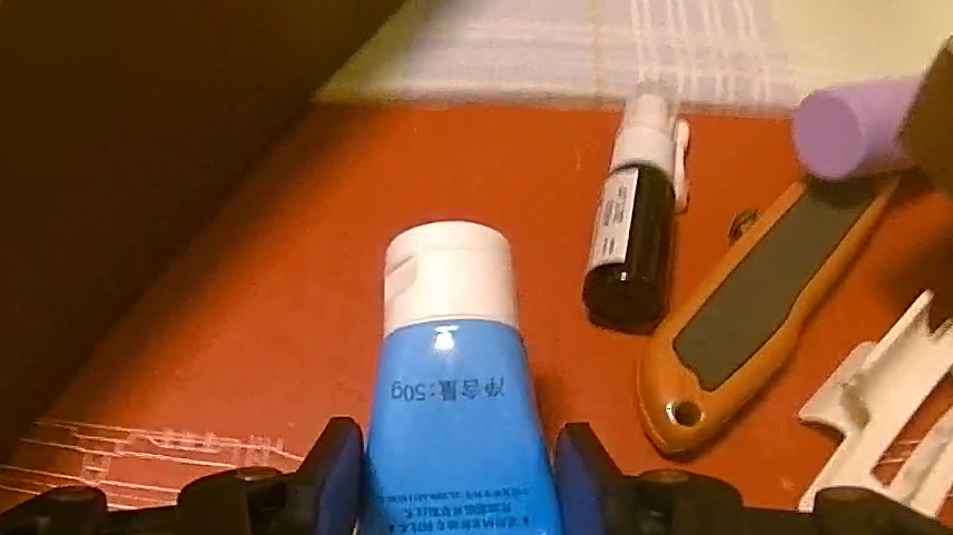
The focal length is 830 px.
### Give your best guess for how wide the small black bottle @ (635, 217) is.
About 0.9 in

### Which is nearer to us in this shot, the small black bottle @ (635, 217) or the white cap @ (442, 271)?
The white cap

